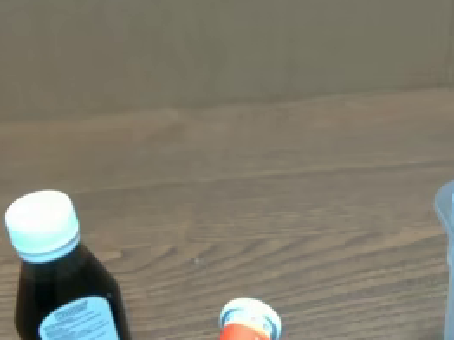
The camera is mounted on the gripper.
The white cap at (44,224): how wide? Report lengths in cm. Round it.
Answer:
Approximately 3 centimetres
how far is it the white cap at (44,224) to the dark bottle at (70,313)
Report lengths in cm. Round it.
Answer:
Approximately 5 centimetres
